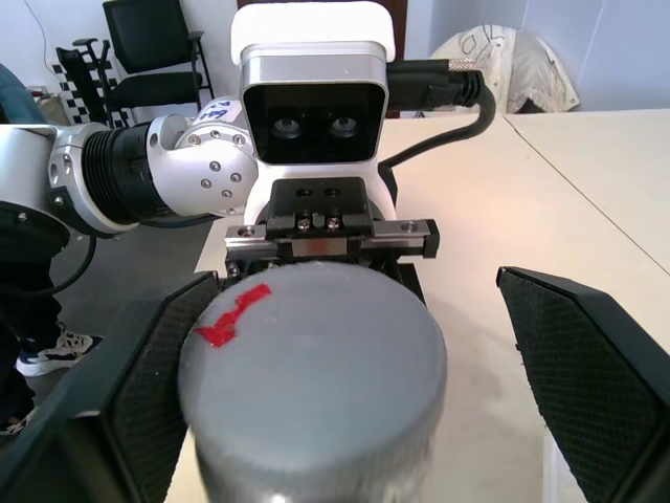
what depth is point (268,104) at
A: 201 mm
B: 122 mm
B
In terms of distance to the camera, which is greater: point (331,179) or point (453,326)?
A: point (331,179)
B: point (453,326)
B
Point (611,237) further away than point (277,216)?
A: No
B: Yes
B
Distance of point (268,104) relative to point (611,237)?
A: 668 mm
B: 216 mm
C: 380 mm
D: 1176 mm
C
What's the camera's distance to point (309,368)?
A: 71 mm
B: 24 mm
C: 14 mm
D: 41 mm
A
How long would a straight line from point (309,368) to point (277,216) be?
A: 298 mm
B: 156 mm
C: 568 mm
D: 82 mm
D
